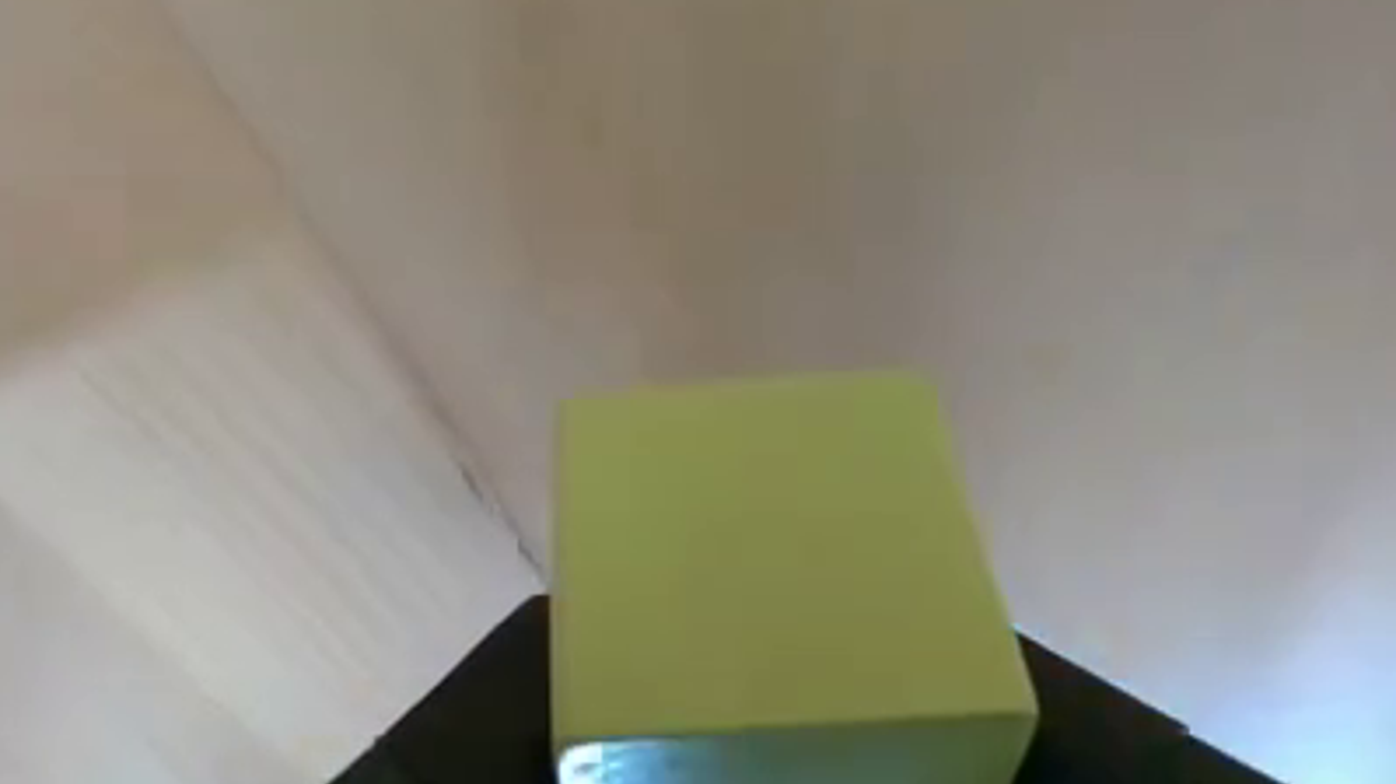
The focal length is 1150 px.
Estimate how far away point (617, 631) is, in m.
0.08
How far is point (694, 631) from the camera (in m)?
0.08
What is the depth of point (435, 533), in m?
0.12
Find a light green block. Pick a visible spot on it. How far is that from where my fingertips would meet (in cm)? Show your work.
Where the fingertips would meet: at (734, 664), depth ≈ 10.9 cm
Light green block: at (774, 680), depth ≈ 7.4 cm
Ahead = object depth − fingertip depth = 7.4 − 10.9 = -3.5 cm
Right of the fingertips ≈ -0.1 cm
Down from the fingertips ≈ -0.5 cm
Total distance = √(ahead² + right² + down²) = √((-3.5)² + (-0.1)² + (-0.5)²) = 3.5 cm
